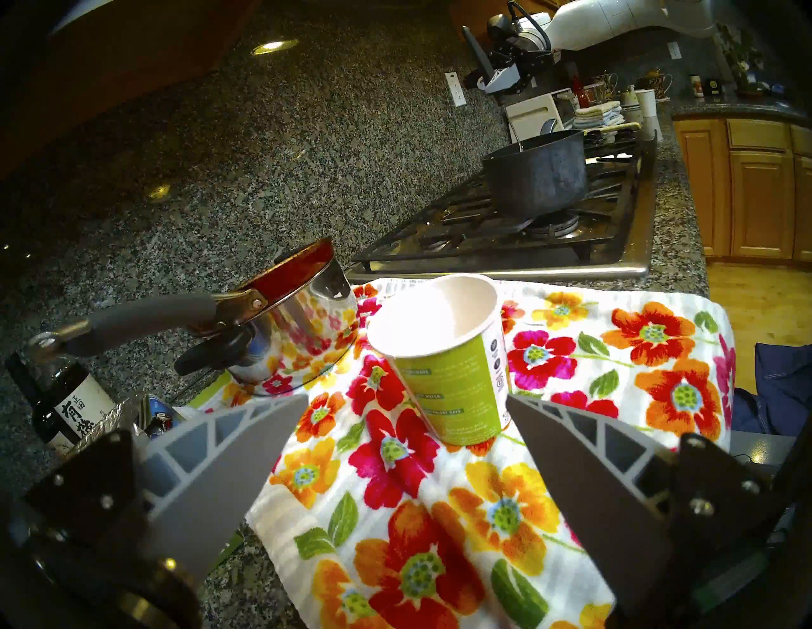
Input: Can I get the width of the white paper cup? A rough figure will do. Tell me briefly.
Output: About 7 centimeters across.
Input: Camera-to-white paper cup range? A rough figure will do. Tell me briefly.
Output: Roughly 16 centimeters from the viewpoint.
